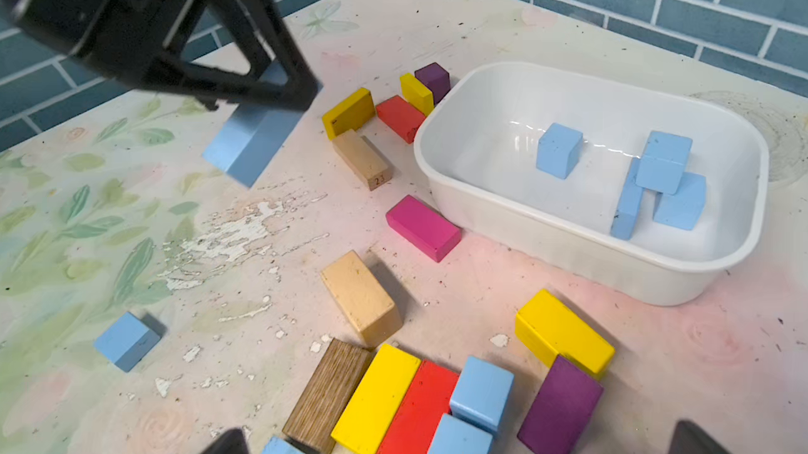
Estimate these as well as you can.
<question>If a laser pointer's dot moved from the blue block @ [486, 383] to the yellow block @ [361, 428] on a screen displaying this picture, would it travel right or left?</question>
<answer>Left</answer>
<question>Looking from the camera, where would a wedge on the yellow block @ [361, 428] stop it from drifting sideways into the blue block @ [486, 383], right or left?</question>
<answer>Right</answer>
